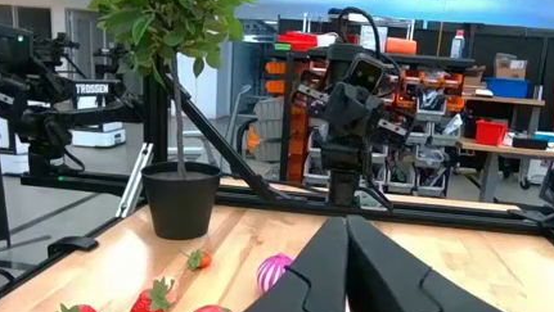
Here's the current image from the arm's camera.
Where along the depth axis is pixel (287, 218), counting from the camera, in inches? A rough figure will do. 29 inches from the camera.
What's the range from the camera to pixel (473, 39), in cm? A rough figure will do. It's about 412 centimetres away.
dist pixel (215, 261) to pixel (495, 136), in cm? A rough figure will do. Looks like 205 centimetres.
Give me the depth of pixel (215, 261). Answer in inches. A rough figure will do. Maybe 22 inches.
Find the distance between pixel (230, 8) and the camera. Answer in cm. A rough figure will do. The camera is 57 centimetres from pixel (230, 8).
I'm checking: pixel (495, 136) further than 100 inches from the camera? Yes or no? no
